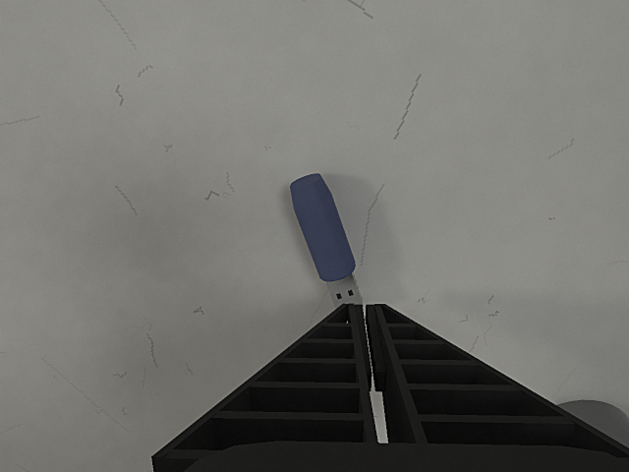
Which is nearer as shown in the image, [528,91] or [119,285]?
[528,91]

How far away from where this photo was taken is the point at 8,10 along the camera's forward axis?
125mm

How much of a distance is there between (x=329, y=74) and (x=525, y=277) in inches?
3.33

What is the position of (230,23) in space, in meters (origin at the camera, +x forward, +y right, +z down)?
(0.125, -0.022, -0.054)

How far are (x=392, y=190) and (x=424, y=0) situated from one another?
0.049 m

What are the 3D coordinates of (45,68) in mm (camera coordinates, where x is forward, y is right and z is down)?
(130, -72, -45)

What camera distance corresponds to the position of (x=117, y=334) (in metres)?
0.162

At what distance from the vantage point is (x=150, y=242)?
148mm

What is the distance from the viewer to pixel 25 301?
15.8 centimetres

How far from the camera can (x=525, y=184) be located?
13.8 centimetres

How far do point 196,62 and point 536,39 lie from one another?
88mm

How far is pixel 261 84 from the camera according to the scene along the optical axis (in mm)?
130

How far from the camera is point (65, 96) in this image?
0.436ft

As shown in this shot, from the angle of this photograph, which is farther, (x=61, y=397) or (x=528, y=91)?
(x=61, y=397)

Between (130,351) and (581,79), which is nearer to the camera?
(581,79)

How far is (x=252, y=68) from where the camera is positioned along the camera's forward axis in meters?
0.129

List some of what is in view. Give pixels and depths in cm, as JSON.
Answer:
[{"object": "plug", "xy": [325, 238], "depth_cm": 13.2}]

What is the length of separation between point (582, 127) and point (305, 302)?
94 mm
